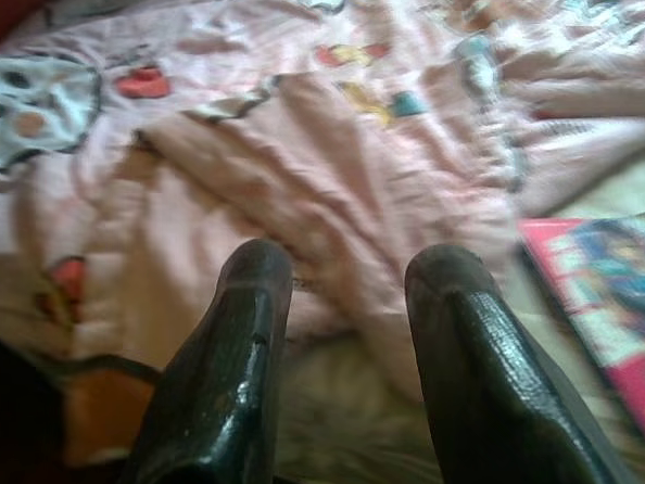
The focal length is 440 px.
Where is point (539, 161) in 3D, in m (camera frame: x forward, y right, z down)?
(0.375, 0.186, -0.070)

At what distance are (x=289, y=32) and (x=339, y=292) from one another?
0.408m

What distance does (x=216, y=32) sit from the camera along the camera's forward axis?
0.481 m

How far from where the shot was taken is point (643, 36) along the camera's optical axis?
654mm

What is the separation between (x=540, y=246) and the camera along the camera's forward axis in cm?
31.4

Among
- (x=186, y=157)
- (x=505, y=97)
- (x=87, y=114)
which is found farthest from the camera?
(x=505, y=97)

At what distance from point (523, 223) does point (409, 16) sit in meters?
0.406

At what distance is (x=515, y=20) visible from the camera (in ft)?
2.162

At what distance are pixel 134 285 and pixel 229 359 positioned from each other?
0.222m

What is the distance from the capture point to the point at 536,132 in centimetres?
40.1

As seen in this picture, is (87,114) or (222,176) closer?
(222,176)

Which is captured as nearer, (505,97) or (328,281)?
(328,281)

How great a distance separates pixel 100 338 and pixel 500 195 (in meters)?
0.283

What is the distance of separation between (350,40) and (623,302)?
0.425m

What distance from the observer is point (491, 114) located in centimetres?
36.7

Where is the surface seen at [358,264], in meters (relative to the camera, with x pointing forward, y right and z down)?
(0.247, 0.020, 0.013)

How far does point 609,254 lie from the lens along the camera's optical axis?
316 millimetres

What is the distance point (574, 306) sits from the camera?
277 millimetres

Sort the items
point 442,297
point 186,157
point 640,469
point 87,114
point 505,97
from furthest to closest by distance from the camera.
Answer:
point 505,97
point 87,114
point 186,157
point 640,469
point 442,297

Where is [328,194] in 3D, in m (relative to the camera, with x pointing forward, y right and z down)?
(0.268, 0.003, -0.029)

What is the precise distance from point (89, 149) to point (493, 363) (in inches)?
13.96

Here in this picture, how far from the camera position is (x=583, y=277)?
297mm

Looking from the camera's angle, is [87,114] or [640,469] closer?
[640,469]
